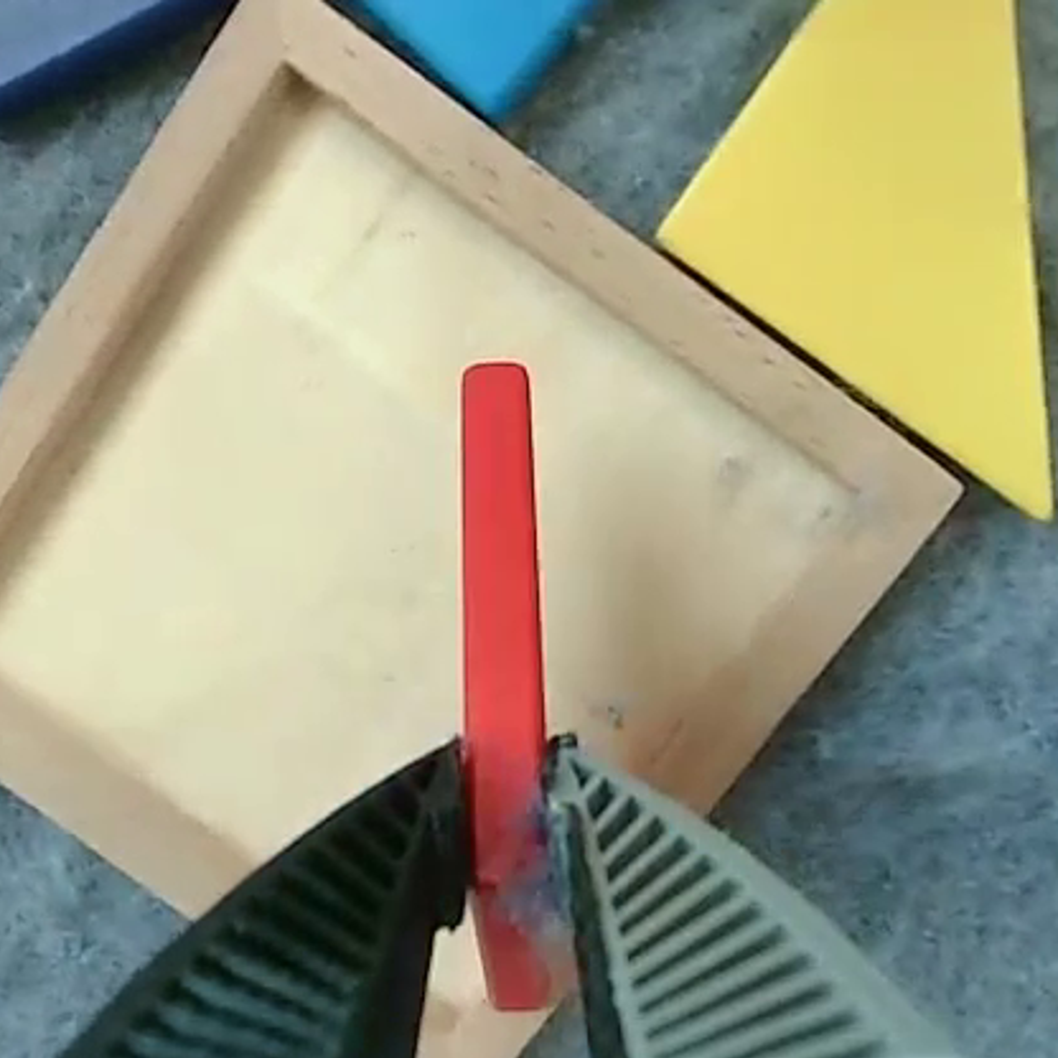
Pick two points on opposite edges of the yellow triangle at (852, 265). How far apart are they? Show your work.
Real span ≈ 4.3 cm
Edge pixels: (706, 277), (1033, 251)
Span in the image = √((1033 − 706)² + (277 − 251)²) = 328 px
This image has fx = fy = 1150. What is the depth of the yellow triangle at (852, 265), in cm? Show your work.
Depth = focal length × real span ÷ span in the image = 1150 × 4.3 ÷ 328 = 15.1 cm
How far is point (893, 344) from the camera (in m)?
0.16
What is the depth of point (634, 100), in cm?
16.3
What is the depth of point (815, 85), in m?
0.15
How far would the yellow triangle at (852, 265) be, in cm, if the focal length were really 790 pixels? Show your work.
Depth = focal length × real span ÷ span in the image = 790 × 4.3 ÷ 328 = 10.4 cm
